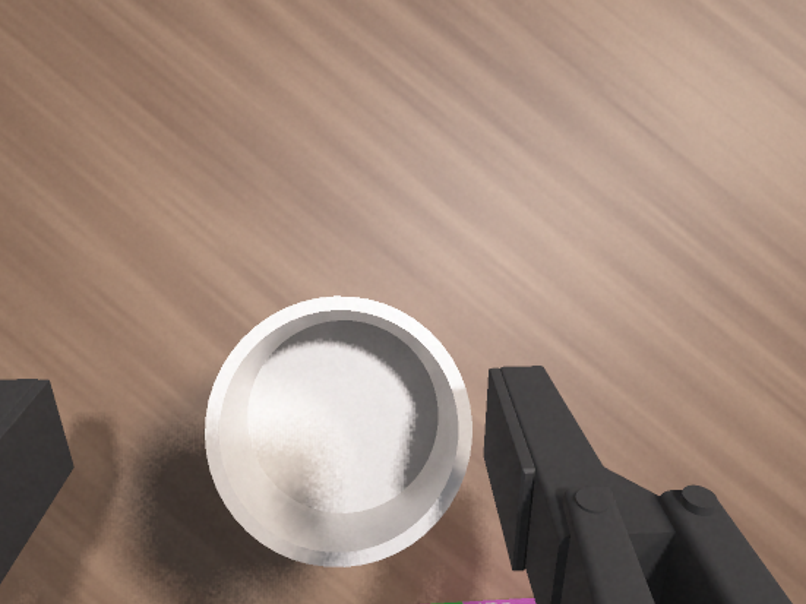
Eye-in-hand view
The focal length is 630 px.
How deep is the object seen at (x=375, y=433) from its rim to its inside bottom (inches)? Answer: ~1.5 inches
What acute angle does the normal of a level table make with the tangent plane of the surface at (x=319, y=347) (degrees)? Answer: ~90 deg
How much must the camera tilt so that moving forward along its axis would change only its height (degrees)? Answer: ~7 deg
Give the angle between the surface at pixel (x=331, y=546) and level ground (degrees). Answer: ~89 deg
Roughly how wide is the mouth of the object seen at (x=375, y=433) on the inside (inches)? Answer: ~2.2 inches
